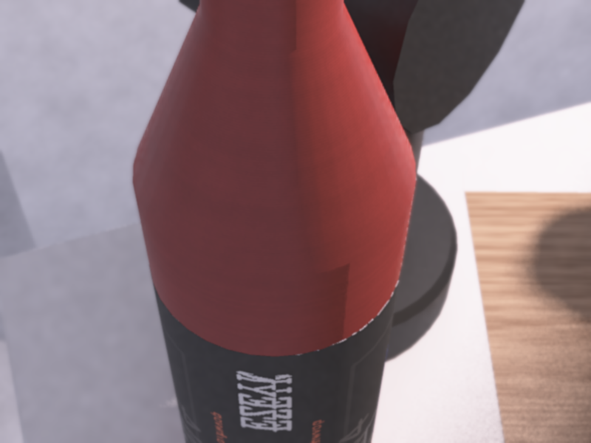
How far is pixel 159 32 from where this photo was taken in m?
0.79

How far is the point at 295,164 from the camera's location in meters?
0.19

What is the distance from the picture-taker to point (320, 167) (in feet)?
0.65

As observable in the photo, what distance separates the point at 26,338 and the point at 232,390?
19.4 centimetres

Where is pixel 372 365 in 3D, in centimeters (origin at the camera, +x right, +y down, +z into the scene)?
(2.4, 4.5, 26.7)

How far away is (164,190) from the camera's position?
0.21 meters

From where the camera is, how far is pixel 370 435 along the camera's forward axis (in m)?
0.32

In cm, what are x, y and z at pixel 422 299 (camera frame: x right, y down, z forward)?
(5.7, 3.5, 38.8)

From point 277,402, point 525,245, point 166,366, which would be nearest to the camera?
point 277,402

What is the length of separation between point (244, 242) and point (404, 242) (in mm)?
54

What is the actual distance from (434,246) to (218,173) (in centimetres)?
22.6

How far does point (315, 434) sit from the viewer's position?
27.6 centimetres

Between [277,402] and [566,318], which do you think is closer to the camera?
[277,402]

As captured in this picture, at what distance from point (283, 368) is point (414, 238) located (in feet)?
0.60

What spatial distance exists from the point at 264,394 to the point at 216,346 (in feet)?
0.08

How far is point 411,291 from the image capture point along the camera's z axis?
389 mm

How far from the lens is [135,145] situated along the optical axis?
34.69 inches

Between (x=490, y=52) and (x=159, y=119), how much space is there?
0.490 feet

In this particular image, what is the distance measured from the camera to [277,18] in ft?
0.58

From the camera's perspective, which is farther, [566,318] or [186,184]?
[566,318]

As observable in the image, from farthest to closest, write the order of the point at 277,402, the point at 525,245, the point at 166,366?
1. the point at 525,245
2. the point at 166,366
3. the point at 277,402

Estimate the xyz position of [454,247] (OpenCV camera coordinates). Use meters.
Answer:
(0.076, 0.012, 0.408)
